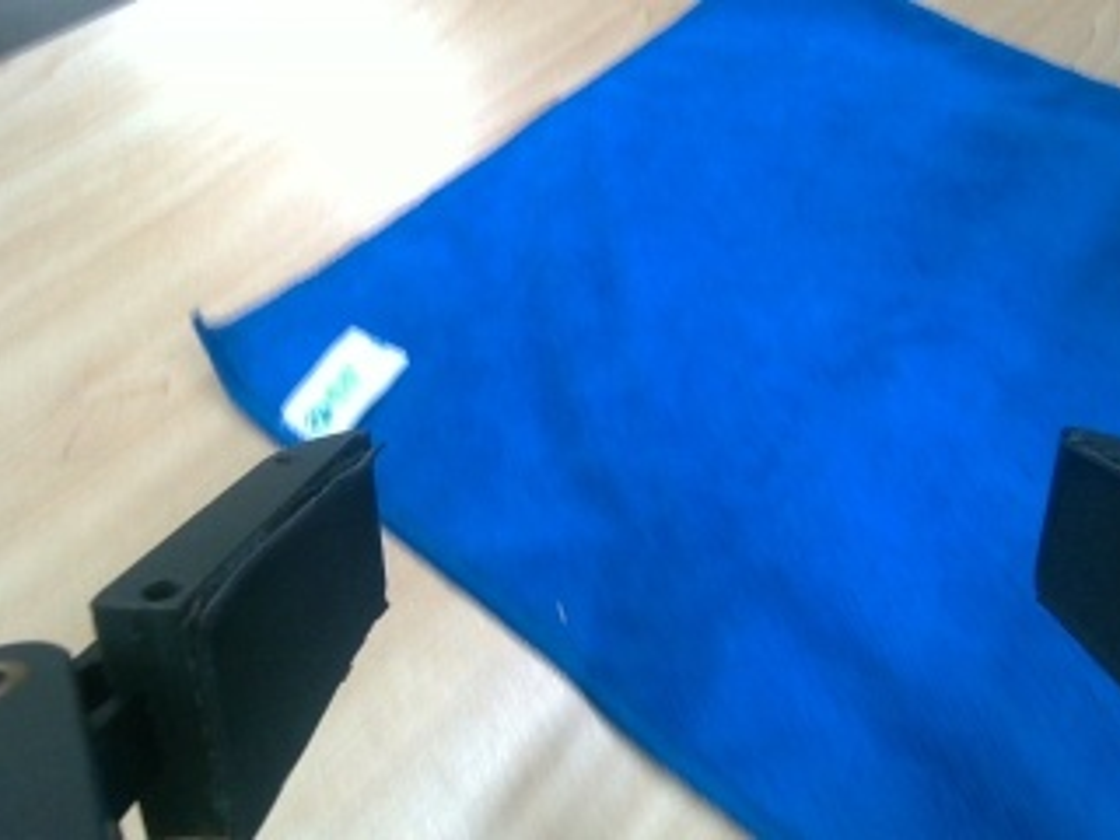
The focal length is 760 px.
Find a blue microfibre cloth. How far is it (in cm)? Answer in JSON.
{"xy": [841, 257], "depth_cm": 24.3}
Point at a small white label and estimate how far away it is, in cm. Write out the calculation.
Position in the image: (362, 365)
Edges: (298, 435), (380, 344)
Size in pixels = sqrt((380 - 298)^2 + (435 - 344)^2) = 122 px
True size: about 3.5 cm
Distance from the camera = focal length * true size / size in pixels = 760 * 3.5 / 122 = 21.8 cm
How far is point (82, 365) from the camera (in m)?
0.218
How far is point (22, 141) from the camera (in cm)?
27.2
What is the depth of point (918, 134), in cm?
27.8
